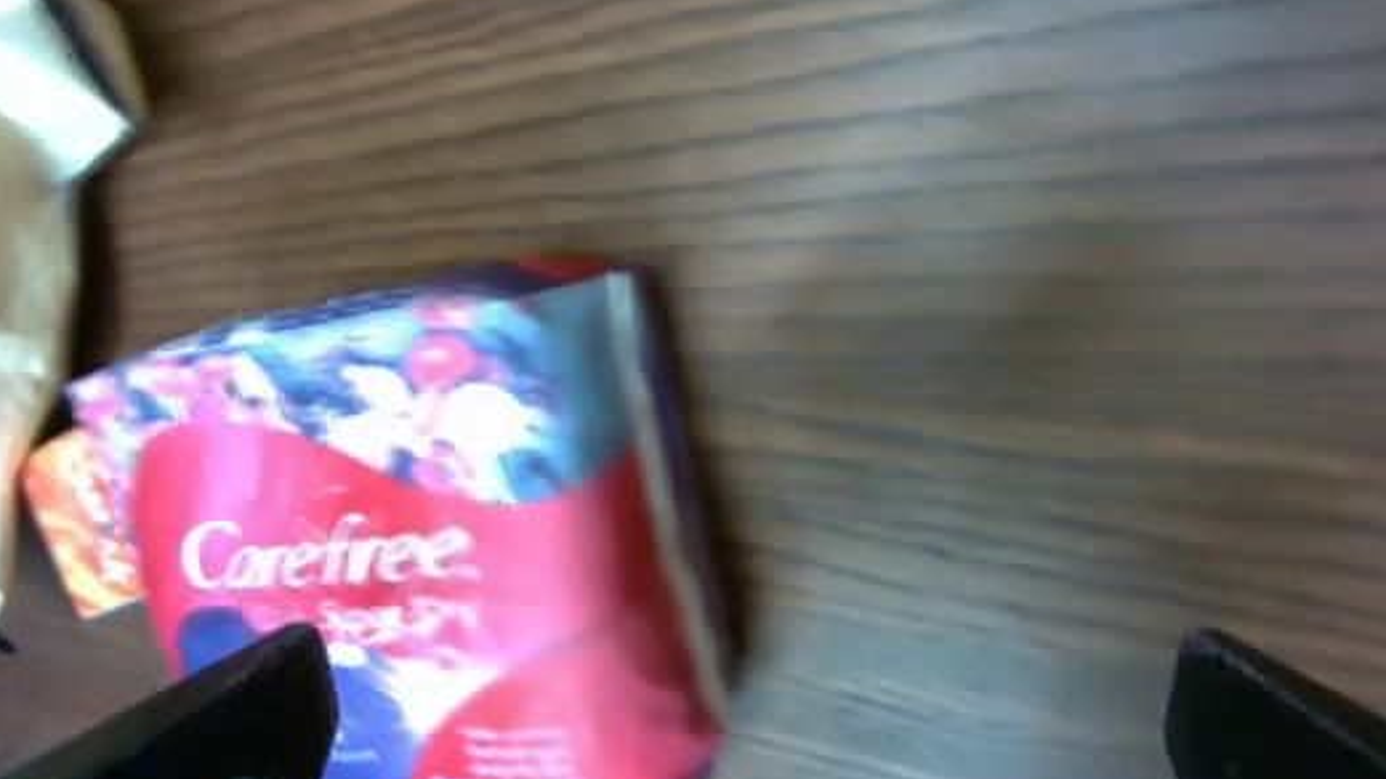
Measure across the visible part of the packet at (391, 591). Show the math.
Real size ≈ 12.6 cm
Endpoints: (161, 642), (694, 526)
Apparent size = √((694 - 161)² + (642 - 526)²) = 545 px
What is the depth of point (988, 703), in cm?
19.8
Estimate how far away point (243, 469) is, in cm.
17.9
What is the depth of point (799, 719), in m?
0.21
